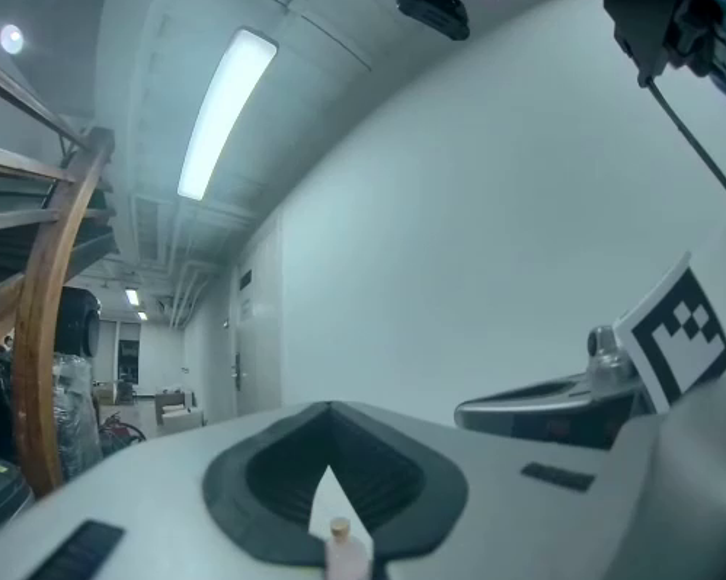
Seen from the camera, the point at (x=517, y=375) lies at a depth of 454 mm.
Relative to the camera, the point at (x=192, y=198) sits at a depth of 1180 mm.
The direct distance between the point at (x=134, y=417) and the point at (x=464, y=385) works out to 5320 mm.
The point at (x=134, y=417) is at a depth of 2407 mm.
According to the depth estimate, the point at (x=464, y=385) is 530 mm from the camera.
